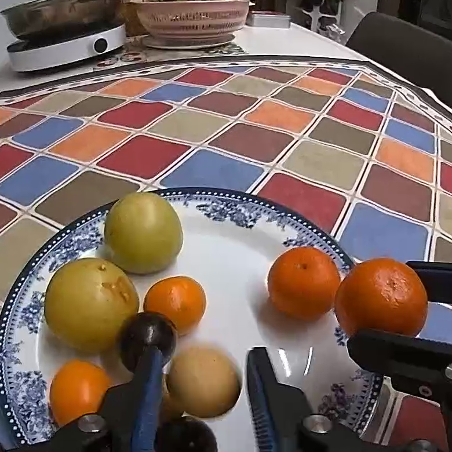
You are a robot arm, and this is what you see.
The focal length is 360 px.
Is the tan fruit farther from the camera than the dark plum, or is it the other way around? dark plum
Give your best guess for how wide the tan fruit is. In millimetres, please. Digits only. 23
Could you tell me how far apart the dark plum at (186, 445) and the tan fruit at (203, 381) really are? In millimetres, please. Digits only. 47
